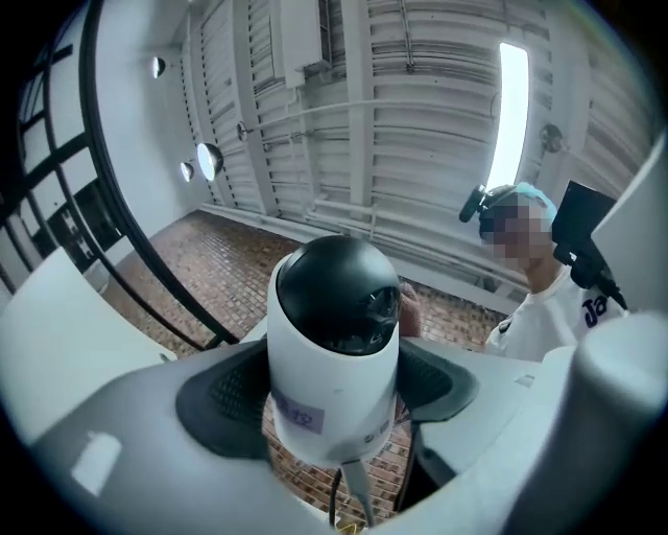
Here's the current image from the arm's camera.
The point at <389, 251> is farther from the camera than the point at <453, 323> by 1.0 m.
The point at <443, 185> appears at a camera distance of 1.4 m.
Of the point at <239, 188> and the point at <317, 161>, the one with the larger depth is the point at <239, 188>.
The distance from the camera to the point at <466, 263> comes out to 1.3 m.
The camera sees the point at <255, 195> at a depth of 3.2 m.
